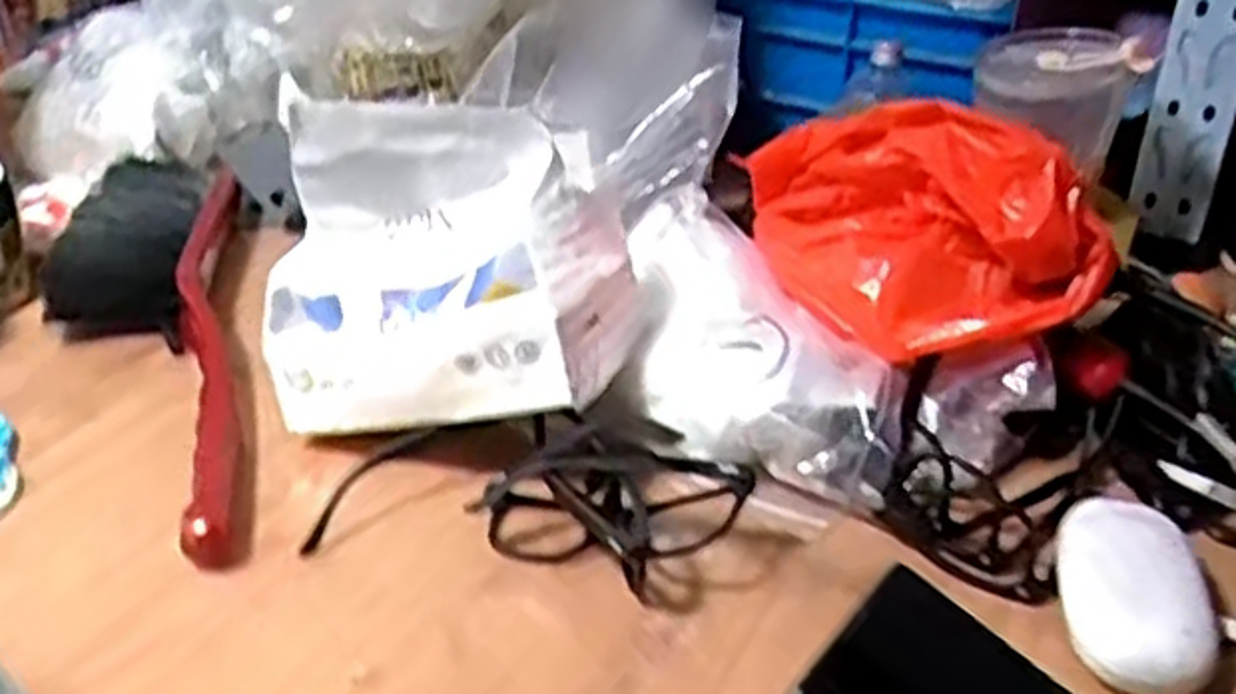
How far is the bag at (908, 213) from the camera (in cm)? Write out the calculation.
Edge pixels: (753, 235), (1112, 235)
Actual span ≈ 17.1 cm
Span in the image = 1112 - 753 = 359 px
Focal length ≈ 1240 px
Depth = focal length * actual span / span in the image = 1240 * 17.1 / 359 = 59.1 cm
